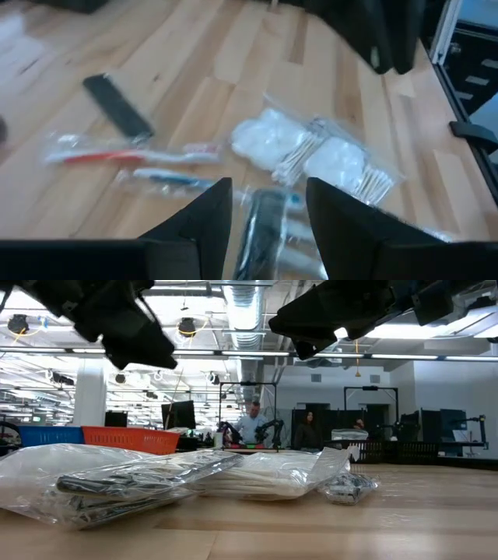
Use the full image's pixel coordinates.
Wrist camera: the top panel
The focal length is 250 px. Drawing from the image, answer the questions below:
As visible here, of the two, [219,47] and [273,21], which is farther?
[273,21]

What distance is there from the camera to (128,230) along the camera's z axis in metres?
0.21

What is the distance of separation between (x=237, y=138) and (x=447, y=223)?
23.6 centimetres

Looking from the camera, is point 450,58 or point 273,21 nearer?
point 273,21

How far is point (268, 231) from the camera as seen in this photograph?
0.701 feet

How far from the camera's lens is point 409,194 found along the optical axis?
0.896 feet

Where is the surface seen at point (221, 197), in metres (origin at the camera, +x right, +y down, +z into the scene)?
(-0.009, 0.018, 0.082)

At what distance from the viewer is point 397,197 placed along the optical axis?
10.56 inches

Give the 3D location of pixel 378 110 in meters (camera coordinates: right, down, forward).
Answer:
(0.184, -0.047, 0.360)

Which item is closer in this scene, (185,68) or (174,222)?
(174,222)

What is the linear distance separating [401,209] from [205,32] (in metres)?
0.38

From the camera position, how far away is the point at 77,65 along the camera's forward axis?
328mm

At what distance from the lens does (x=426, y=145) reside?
1.076 feet

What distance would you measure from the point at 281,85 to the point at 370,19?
8.00 inches

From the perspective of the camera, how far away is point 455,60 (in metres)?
0.54

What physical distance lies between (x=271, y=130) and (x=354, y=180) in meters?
0.10

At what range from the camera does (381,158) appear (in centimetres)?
30.0
